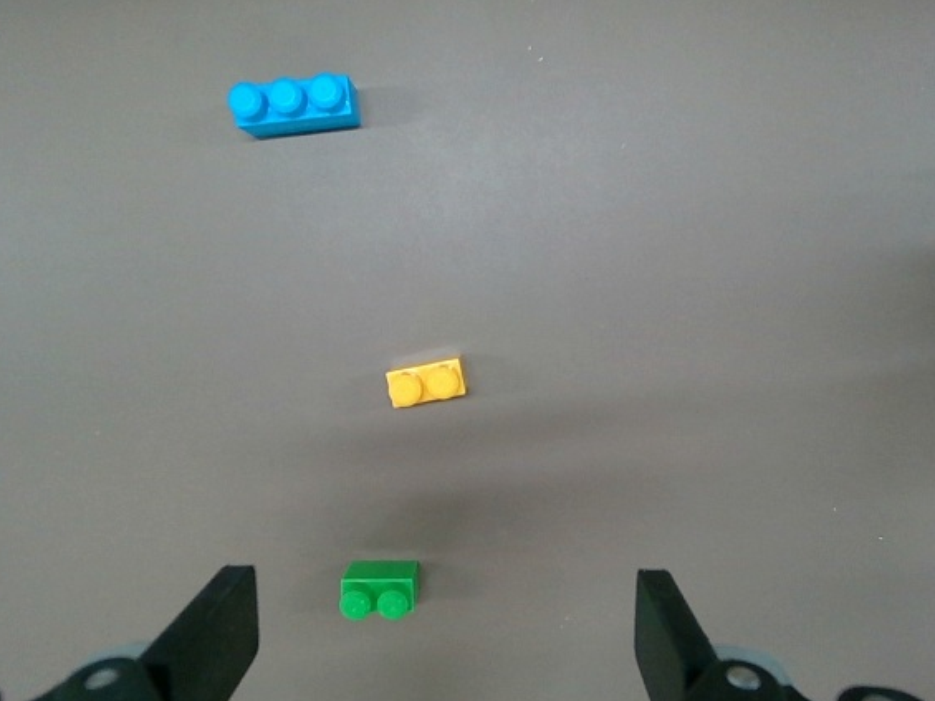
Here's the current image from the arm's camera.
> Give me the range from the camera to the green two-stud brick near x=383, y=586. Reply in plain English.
In this image, the depth of the green two-stud brick near x=383, y=586 is roughly 56.1 centimetres.
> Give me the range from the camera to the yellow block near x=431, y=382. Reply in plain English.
In this image, the depth of the yellow block near x=431, y=382 is roughly 53.6 centimetres.
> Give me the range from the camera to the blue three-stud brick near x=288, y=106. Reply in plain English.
In this image, the depth of the blue three-stud brick near x=288, y=106 is roughly 50.3 centimetres.
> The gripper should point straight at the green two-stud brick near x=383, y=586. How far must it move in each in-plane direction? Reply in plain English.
Centering the claw on the green two-stud brick near x=383, y=586 means moving it 8.4 centimetres left and 18.7 centimetres down.
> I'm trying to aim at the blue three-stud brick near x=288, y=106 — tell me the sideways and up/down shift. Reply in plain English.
For the TCP to aim directly at the blue three-stud brick near x=288, y=106, the required in-plane correction is 14.9 centimetres left and 21.6 centimetres up.
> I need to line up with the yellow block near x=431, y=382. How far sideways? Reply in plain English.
The left/right gap between the gripper fingers and the yellow block near x=431, y=382 measures 3.9 centimetres left.
